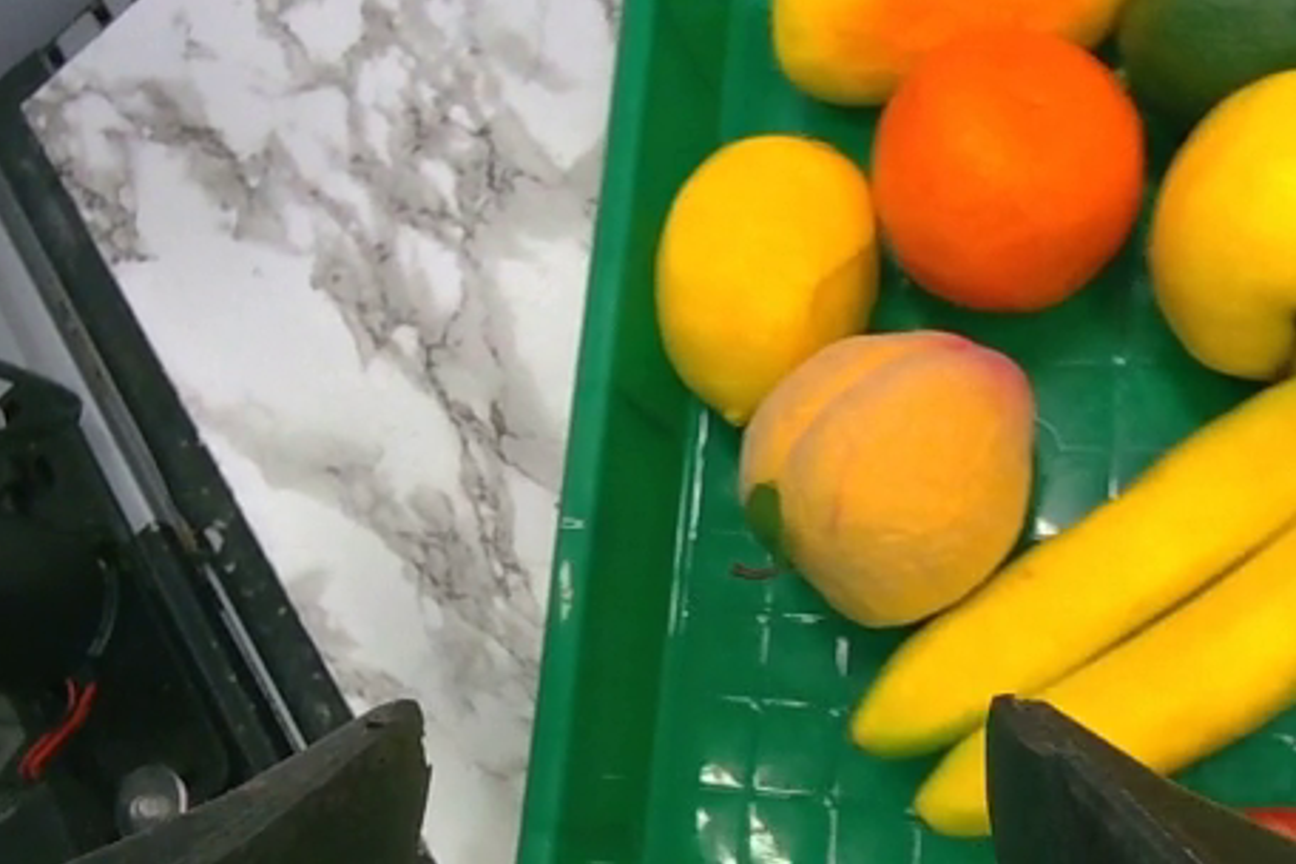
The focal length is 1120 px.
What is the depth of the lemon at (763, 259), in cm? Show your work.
Physical size ≈ 7.3 cm
Edge pixels: (664, 339), (863, 180)
Apparent size = √((863 - 664)² + (339 - 180)²) = 255 px
Depth = focal length × physical size / apparent size = 1120 × 7.3 / 255 = 32.1 cm
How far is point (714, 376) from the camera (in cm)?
32.1
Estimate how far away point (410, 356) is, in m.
0.409
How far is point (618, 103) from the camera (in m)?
0.330
